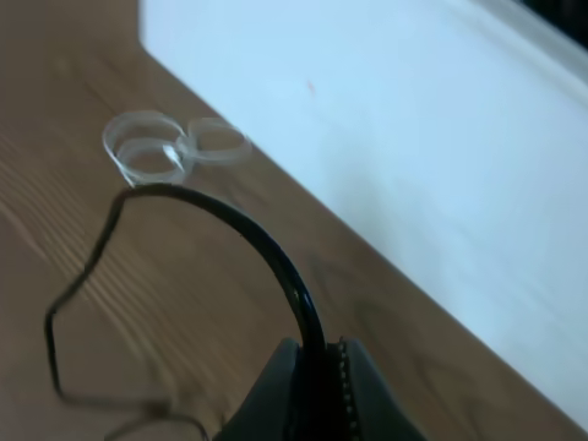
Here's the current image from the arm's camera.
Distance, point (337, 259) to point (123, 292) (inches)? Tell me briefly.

Point (337, 259) and point (123, 292) are 11.8 inches apart.

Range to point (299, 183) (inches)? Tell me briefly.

Along the camera's viewing axis, point (299, 183) is 26.7 inches out.

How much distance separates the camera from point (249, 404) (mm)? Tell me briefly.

In camera coordinates, point (249, 404) has a depth of 64 millimetres.

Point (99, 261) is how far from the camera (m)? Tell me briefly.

In camera coordinates, point (99, 261) has a depth of 0.509 metres.

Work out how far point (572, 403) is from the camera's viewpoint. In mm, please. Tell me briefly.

Along the camera's viewing axis, point (572, 403) is 546 millimetres out.

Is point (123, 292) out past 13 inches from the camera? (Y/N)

Y

